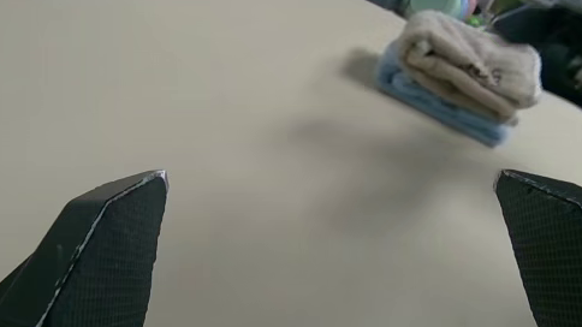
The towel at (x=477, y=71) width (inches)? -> Roughly 6.0 inches.
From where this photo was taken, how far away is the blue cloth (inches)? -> Roughly 20.1 inches.
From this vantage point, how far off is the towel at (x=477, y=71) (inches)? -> Roughly 18.9 inches.
